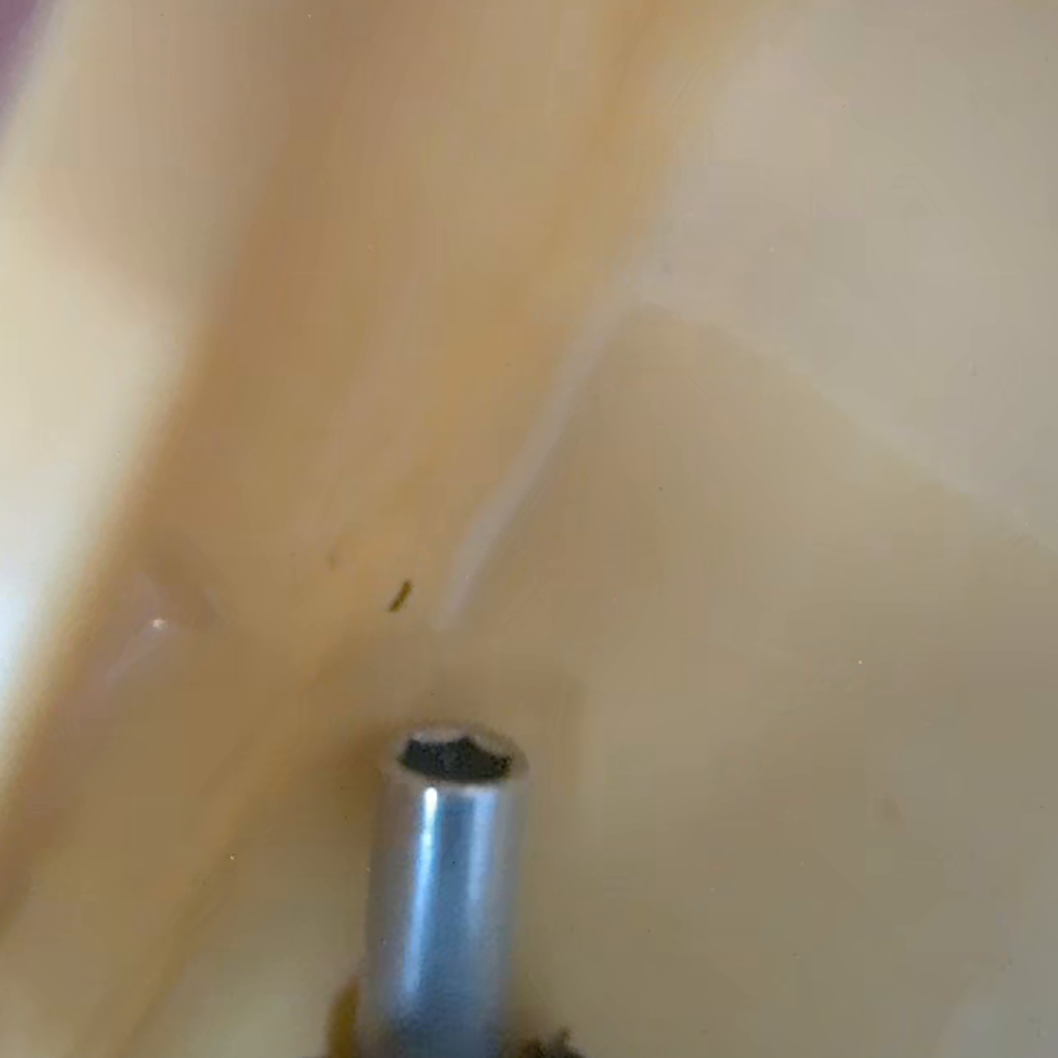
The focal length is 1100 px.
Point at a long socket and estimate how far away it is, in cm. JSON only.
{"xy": [450, 789], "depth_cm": 8.3}
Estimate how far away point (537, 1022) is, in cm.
9.5
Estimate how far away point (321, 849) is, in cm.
9.2
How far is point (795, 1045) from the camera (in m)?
0.094
